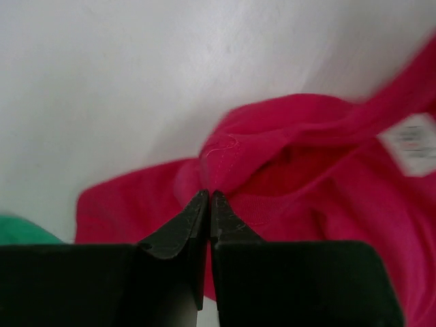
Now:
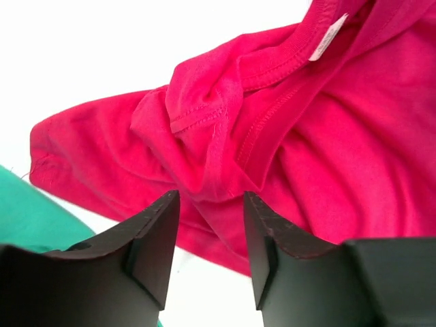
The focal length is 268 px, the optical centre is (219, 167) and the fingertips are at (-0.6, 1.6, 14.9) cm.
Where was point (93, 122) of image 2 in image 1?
[139, 189]
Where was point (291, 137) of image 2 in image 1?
[332, 203]
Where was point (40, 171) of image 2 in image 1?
[84, 235]
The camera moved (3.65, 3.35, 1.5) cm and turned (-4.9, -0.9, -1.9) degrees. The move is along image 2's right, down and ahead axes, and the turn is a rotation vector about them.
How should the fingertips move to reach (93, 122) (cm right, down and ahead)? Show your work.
Match in image 1: (139, 189)
Lens distortion: small
Without the rotation = (139, 189) rotated by (4.9, 0.9, 1.9) degrees = (143, 163)
Disparity in x = 143 - 93 = 50 px
Pixels from centre = 143 - 219 = -76 px
Depth = (focal length * move right - pixels from centre * move ahead) / disparity = (268 * 3.65 - (-76) * 1.5) / 50 = (978.2 - (-114)) / 50 = 1092.2 / 50 = 21.8 cm
Right of the camera: about -10.4 cm
Down from the camera: about -3.6 cm
Offset = (right, down, depth) - fingertips = (-10.4, -3.6, 21.8) - (-0.6, 1.6, 14.9) = (-9.8, -5.2, 6.9) cm
Between the fingers? no
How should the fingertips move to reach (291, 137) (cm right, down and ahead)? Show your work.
Match in image 1: (332, 203)
Lens distortion: small
Without the rotation = (332, 203) rotated by (4.9, 0.9, 1.9) degrees = (335, 184)
Disparity in y = 184 - 137 = 47 px
Pixels from centre = 184 - 167 = 17 px
Depth = (focal length * move down - pixels from centre * move ahead) / disparity = (268 * 3.35 - 17 * 1.5) / 47 = (897.8 - 25.5) / 47 = 872.3 / 47 = 18.6 cm
Right of the camera = (x - centre x) * depth / focal length = (291 - 219) * 18.6 / 268 = 5.0 cm
Down from the camera = (y - centre y) * depth / focal length = (137 - 167) * 18.6 / 268 = -2.1 cm
Offset = (right, down, depth) - fingertips = (5.0, -2.1, 18.6) - (-0.6, 1.6, 14.9) = (5.6, -3.7, 3.7) cm
Between the fingers? no
